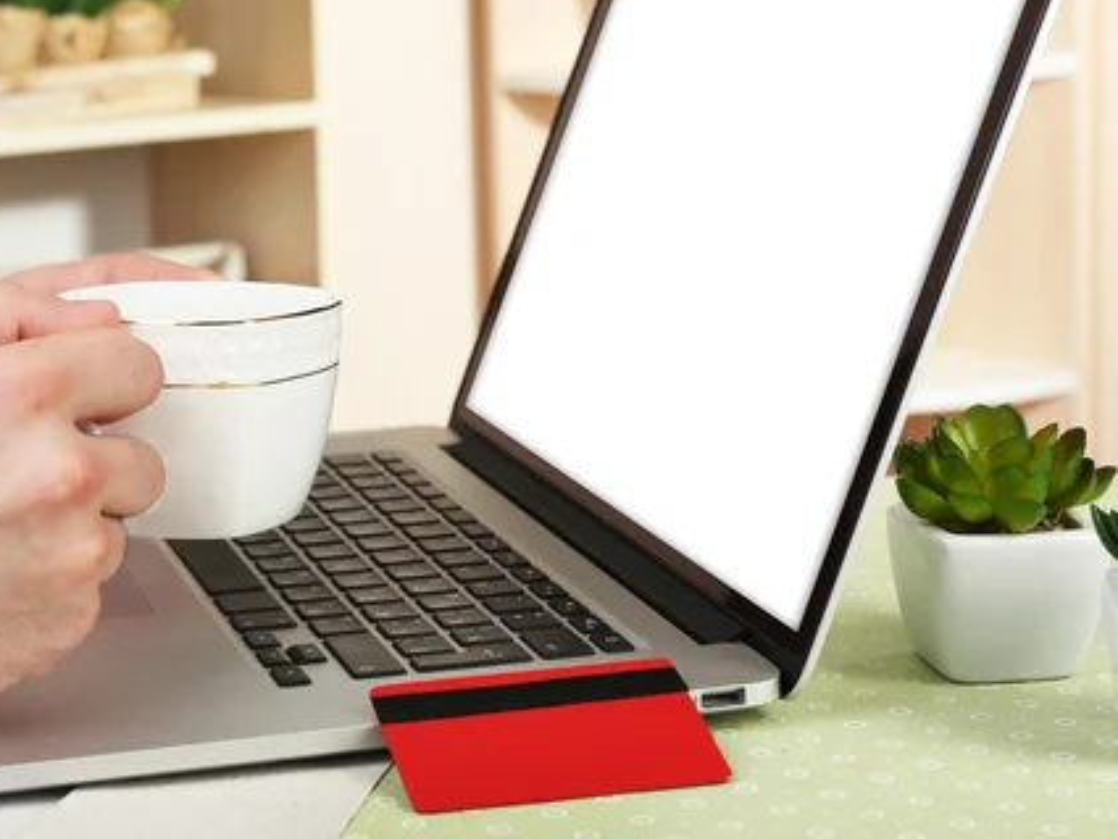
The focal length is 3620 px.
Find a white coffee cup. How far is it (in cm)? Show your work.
Pixel: (230, 401)
Opposite edges: (230, 282), (230, 537)
Apparent size = 537 - 282 = 255 px
Real size ~ 6.6 cm
Distance = focal length * real size / apparent size = 3620 * 6.6 / 255 = 93.7 cm
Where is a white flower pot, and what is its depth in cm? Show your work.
Pixel: (998, 598)
Opposite edges: (895, 579), (1098, 616)
Apparent size = sqrt((1098 - 895)**2 + (616 - 579)**2) = 206 px
Real size ~ 5.5 cm
Distance = focal length * real size / apparent size = 3620 * 5.5 / 206 = 96.7 cm
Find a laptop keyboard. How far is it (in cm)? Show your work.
Pixel: (388, 585)
Opposite edges: (172, 548), (630, 643)
Apparent size = sqrt((630 - 172)**2 + (643 - 548)**2) = 468 px
Real size ~ 13.3 cm
Distance = focal length * real size / apparent size = 3620 * 13.3 / 468 = 102.9 cm
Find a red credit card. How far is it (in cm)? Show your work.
Pixel: (545, 735)
Opposite edges: (385, 740), (711, 732)
Apparent size = sqrt((711 - 385)**2 + (740 - 732)**2) = 326 px
Real size ~ 8.2 cm
Distance = focal length * real size / apparent size = 3620 * 8.2 / 326 = 91.1 cm
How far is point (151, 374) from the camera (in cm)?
92.3
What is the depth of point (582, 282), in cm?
112.7
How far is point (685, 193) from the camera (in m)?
1.07
